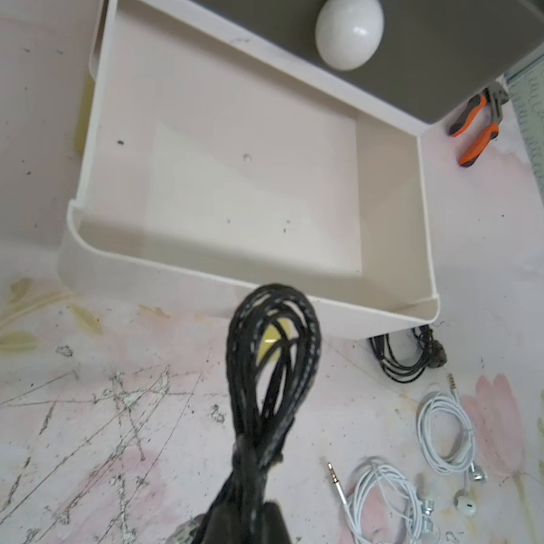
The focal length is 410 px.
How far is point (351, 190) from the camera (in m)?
0.30
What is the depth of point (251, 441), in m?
0.10
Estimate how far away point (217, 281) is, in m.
0.17
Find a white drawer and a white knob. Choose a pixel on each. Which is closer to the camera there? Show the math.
White drawer: at (246, 183), depth ≈ 25.7 cm
White knob: at (351, 19), depth ≈ 16.9 cm
Compare the depths: 16.9 < 25.7
Closer: white knob
